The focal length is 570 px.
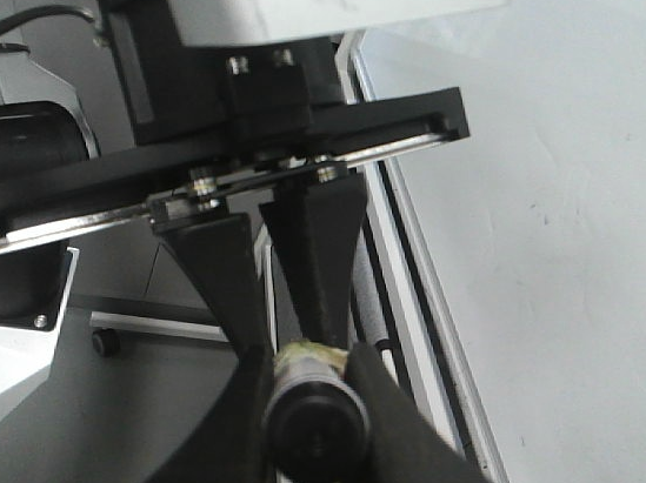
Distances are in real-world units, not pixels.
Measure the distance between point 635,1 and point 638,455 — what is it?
254mm

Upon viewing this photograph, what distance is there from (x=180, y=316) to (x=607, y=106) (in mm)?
990

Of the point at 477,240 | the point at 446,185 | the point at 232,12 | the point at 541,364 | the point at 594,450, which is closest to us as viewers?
the point at 232,12

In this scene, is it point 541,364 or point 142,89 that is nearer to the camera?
point 142,89

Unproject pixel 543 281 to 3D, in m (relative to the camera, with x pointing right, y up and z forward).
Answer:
(0.140, -0.025, 0.371)

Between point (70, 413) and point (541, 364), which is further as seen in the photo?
point (70, 413)

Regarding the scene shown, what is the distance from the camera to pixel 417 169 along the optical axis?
55.2cm

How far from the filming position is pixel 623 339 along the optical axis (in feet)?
1.017

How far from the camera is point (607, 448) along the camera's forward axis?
1.009 feet

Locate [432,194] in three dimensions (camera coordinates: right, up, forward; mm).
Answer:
(98, 42, 518)

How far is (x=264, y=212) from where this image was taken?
193 mm

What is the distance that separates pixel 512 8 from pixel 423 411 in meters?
0.329

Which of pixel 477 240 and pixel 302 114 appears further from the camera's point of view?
pixel 477 240

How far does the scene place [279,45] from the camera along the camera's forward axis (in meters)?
0.146

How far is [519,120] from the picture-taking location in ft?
1.390

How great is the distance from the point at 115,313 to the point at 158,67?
1.103 m

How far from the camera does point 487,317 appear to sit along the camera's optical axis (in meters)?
0.417

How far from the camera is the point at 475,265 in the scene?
441 millimetres

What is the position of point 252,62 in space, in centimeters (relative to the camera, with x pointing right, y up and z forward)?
(-1.7, 4.4, 14.1)

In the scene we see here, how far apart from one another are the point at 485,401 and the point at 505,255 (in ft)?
0.336

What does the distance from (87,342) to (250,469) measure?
121.9cm

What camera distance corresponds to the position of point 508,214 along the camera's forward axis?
1.360 feet

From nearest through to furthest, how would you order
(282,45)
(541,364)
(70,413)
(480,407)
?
(282,45)
(541,364)
(480,407)
(70,413)
